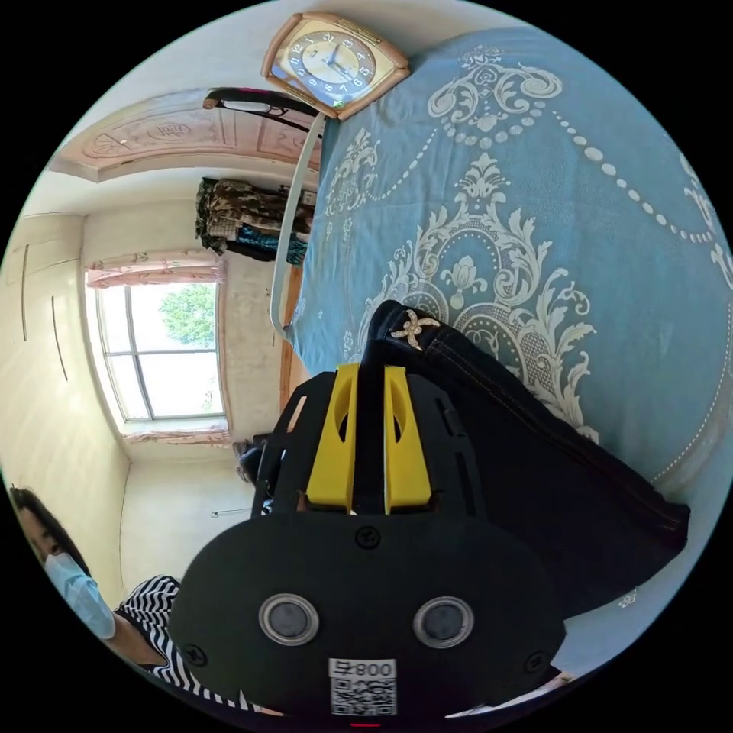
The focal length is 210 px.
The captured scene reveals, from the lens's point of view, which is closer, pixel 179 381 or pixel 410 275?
pixel 410 275

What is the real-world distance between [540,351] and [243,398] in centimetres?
337.6

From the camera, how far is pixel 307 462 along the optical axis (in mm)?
68

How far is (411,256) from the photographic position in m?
0.255

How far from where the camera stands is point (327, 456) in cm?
7.1

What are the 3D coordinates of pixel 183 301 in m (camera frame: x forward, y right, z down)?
(1.948, -2.269, -0.857)

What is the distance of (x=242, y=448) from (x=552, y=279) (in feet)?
12.452

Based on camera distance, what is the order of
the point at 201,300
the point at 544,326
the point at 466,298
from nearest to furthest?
the point at 544,326, the point at 466,298, the point at 201,300

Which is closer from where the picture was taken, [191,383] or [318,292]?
[318,292]

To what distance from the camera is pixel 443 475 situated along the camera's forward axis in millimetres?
65

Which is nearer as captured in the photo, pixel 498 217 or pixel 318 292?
pixel 498 217

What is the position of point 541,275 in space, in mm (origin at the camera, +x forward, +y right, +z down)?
(133, 141, -79)

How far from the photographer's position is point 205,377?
101.33 inches

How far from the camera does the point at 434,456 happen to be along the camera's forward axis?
7.1cm

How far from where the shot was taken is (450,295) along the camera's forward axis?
0.697ft

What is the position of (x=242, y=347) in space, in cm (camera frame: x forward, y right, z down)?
(250.9, -166.2, -32.1)

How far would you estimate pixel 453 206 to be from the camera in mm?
191

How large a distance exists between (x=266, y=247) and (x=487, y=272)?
213.5 cm

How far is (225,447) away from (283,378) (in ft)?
5.160

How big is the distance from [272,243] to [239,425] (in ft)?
8.824

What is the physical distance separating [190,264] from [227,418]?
220.3 centimetres

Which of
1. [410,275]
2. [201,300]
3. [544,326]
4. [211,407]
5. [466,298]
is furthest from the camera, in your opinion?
[211,407]

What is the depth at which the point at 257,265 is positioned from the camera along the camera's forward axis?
2.068 m
